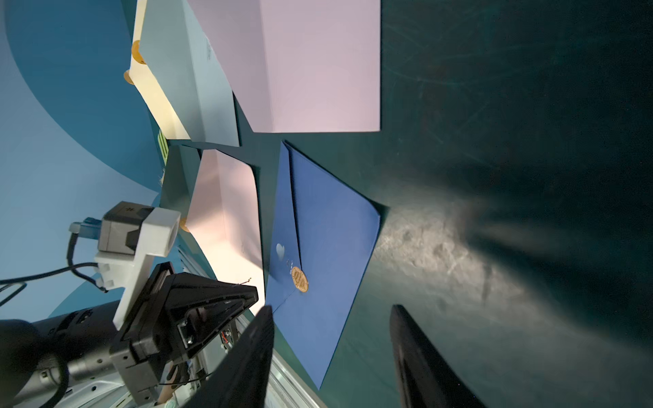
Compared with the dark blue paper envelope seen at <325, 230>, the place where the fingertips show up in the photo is lower.
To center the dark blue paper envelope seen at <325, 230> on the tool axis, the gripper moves 0.2 centimetres left and 2.0 centimetres down.
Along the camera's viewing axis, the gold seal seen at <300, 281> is 22.6 centimetres out.
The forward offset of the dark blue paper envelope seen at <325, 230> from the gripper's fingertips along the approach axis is 8.8 centimetres.
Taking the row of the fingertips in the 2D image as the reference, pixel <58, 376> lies below it.
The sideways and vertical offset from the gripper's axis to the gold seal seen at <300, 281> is 2.7 centimetres left and 8.8 centimetres down.
